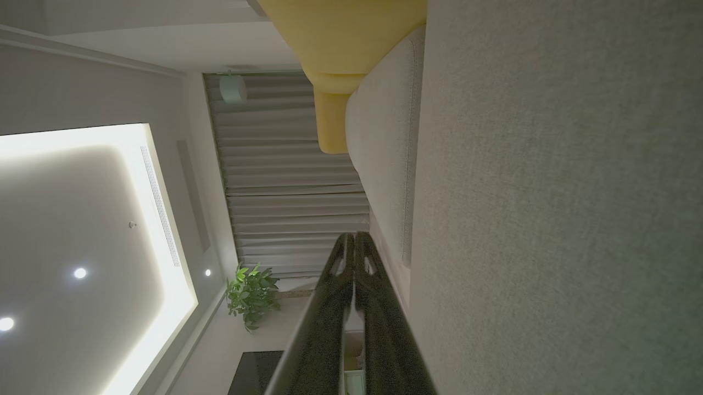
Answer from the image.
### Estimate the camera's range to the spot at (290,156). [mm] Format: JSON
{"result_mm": 3621}

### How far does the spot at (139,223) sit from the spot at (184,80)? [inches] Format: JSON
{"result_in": 69.5}

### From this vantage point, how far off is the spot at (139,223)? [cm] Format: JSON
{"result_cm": 273.0}

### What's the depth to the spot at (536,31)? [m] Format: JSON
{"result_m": 0.141}

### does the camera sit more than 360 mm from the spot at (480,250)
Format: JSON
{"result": false}

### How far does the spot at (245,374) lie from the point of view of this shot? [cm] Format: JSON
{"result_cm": 265.6}

